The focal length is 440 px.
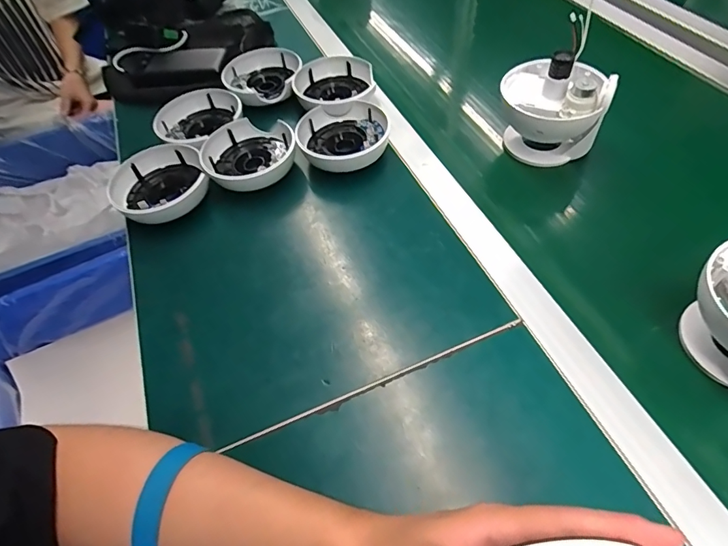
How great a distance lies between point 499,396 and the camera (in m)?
0.38

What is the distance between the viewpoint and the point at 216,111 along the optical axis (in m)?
0.65

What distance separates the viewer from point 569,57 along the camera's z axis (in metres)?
0.48

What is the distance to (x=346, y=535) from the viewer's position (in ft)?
0.86

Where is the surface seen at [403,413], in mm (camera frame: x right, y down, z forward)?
(33, 118, 372)

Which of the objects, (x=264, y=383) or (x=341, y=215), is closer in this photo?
(x=264, y=383)

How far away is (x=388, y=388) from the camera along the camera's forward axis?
1.269 feet

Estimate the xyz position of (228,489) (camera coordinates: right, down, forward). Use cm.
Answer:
(-8.8, 14.1, 28.7)

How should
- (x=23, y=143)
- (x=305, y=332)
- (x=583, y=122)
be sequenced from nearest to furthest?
(x=305, y=332)
(x=583, y=122)
(x=23, y=143)

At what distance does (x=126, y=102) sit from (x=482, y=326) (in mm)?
638

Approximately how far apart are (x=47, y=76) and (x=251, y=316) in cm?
89.9

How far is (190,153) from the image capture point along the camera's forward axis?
1.838 ft

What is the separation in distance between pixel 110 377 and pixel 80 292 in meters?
0.22

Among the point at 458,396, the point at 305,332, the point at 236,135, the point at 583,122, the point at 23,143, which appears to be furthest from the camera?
the point at 23,143

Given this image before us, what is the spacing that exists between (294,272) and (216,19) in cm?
64.4

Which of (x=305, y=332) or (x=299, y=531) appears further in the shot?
(x=305, y=332)

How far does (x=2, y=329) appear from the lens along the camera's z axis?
696mm

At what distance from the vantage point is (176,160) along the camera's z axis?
1.862ft

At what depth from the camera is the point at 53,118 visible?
3.223 ft

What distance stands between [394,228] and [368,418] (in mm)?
213

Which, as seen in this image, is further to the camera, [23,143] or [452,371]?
[23,143]

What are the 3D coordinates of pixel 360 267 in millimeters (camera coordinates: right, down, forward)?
(-4, -6, 465)

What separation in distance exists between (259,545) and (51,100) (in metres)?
1.08
